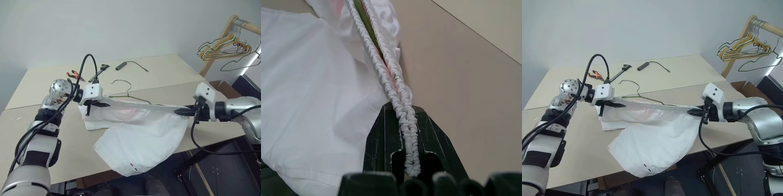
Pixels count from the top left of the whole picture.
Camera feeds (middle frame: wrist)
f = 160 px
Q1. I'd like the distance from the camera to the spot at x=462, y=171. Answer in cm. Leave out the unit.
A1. 5.5

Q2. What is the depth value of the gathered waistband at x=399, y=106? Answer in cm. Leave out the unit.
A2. 6.9

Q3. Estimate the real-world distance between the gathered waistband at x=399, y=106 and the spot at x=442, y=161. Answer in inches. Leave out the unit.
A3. 1.1

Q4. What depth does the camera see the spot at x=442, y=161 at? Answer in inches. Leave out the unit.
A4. 2.2

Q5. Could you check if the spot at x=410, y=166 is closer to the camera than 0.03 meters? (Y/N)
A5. N

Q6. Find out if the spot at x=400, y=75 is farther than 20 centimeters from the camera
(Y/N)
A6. N

